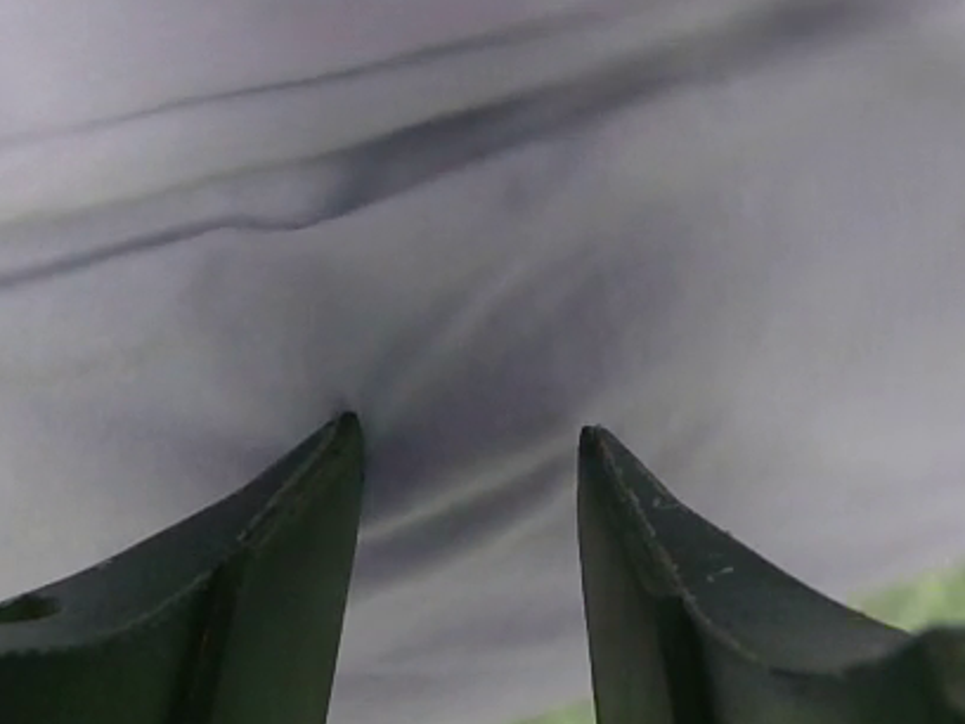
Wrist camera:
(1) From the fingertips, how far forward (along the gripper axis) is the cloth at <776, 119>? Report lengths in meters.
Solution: The axial distance from the jaws to the cloth at <776, 119> is 0.036 m.
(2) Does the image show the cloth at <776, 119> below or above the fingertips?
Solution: The cloth at <776, 119> appears above the fingertips in the image.
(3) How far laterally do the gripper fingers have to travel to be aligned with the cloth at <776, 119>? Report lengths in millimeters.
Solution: The TCP must translate sideways to align with the cloth at <776, 119>, by 48 mm right.
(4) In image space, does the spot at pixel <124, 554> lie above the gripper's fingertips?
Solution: No.
